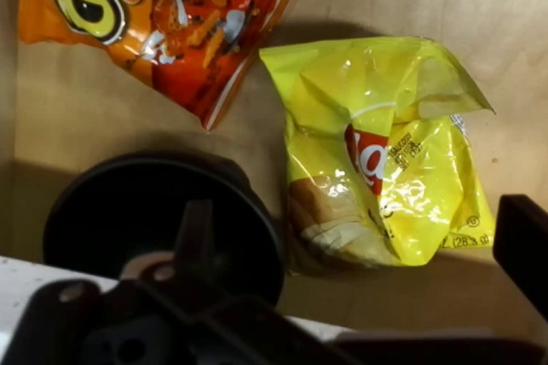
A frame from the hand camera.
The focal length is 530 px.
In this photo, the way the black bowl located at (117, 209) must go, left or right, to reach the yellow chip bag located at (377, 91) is right.
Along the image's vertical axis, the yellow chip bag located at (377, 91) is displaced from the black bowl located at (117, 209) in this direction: up.
